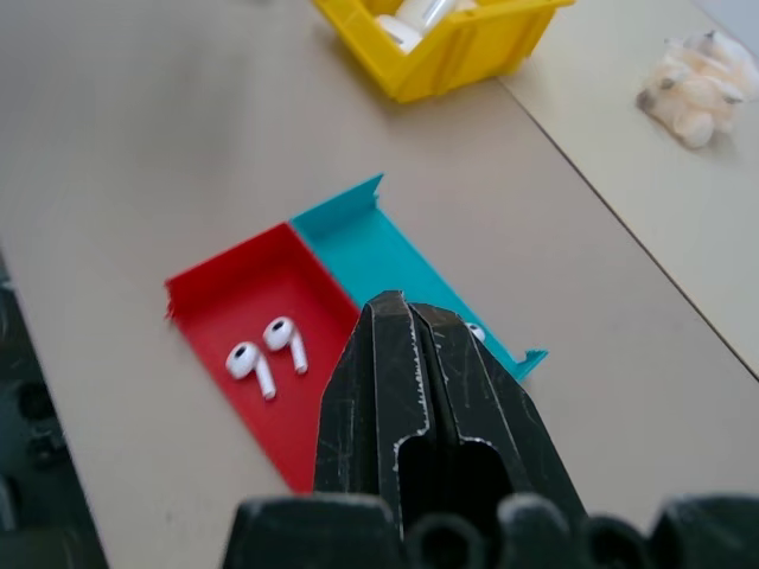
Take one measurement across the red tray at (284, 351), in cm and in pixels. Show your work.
Actual size ≈ 7.8 cm
Edge pixels: (225, 394), (353, 304)
Size in the image = √((353 − 225)² + (394 − 304)²) = 156 px
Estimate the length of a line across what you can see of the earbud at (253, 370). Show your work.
Actual size ≈ 3.0 cm
Edge pixels: (232, 349), (275, 392)
Size in the image = √((275 − 232)² + (392 − 349)²) = 61 px
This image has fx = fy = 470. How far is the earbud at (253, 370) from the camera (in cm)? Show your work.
Depth = focal length × actual size ÷ size in the image = 470 × 3.0 ÷ 61 = 23.1 cm
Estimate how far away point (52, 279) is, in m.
0.243
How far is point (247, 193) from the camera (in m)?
0.298
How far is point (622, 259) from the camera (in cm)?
34.6
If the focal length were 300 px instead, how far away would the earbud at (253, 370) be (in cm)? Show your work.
Depth = focal length × actual size ÷ size in the image = 300 × 3.0 ÷ 61 = 14.8 cm
